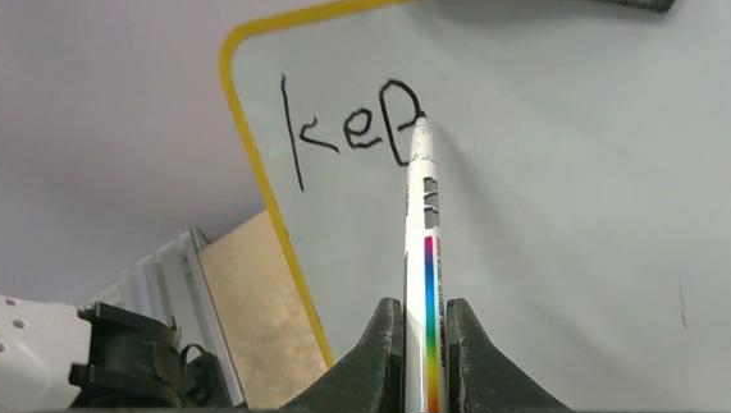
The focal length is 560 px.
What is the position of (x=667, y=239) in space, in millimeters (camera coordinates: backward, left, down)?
(-202, -117, 12)

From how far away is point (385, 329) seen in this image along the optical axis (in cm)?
11.6

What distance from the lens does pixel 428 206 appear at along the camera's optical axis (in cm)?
17.5

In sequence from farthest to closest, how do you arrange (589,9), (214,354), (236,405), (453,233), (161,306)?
(161,306), (214,354), (236,405), (453,233), (589,9)

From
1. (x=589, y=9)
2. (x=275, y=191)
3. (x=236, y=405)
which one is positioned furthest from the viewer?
(x=236, y=405)

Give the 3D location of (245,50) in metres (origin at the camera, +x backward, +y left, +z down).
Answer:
(-0.266, 0.053, -0.070)

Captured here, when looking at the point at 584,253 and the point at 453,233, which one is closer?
the point at 584,253

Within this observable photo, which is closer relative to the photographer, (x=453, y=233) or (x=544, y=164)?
(x=544, y=164)

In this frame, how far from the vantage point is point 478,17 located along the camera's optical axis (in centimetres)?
20.7

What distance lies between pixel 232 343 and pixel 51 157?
9.99 inches

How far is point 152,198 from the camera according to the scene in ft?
2.112

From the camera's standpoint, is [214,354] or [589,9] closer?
[589,9]

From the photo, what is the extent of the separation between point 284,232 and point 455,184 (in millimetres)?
106

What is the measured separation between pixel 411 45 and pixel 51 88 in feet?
1.455

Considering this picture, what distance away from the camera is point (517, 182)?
22.5cm

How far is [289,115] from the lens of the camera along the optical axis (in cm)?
27.0

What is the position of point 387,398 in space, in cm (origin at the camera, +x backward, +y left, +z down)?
(-8.4, -0.3, 3.0)

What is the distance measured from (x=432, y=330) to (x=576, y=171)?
11.1cm

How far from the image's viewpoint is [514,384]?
0.277 ft

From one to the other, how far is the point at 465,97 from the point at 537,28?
1.51 inches

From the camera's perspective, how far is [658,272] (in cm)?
20.9

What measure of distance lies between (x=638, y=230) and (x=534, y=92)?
6.7 cm

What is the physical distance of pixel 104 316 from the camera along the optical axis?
0.366 m
